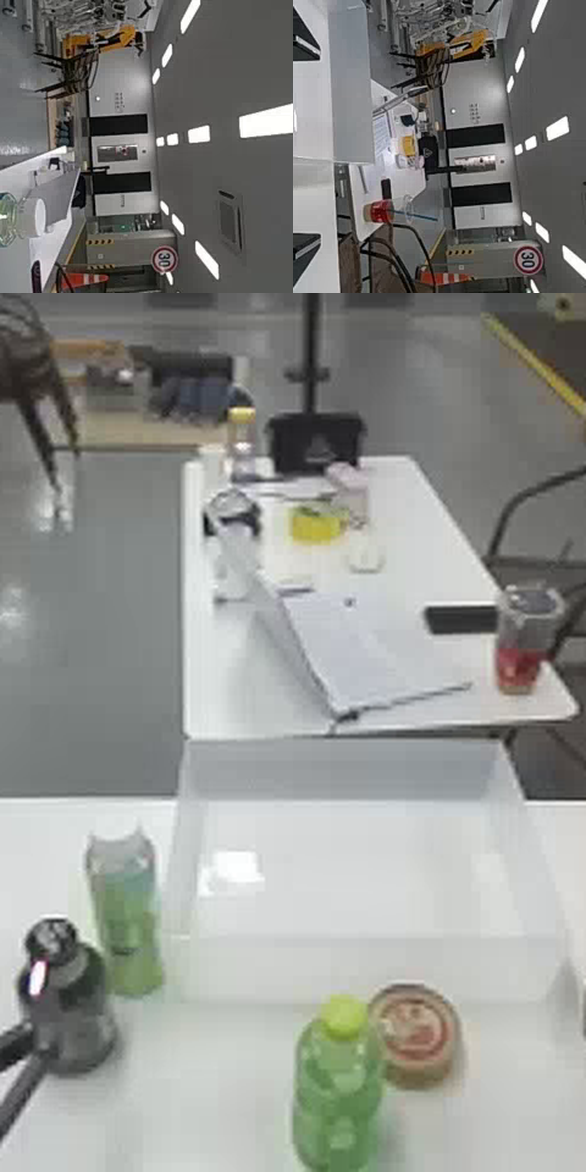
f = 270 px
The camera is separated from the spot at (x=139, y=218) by 8.15 meters.
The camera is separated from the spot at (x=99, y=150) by 7.81 meters.
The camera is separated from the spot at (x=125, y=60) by 8.03 meters.
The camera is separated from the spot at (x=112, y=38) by 4.80 meters.
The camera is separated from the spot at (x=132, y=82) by 8.19 meters.
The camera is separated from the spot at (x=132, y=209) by 8.04 meters.
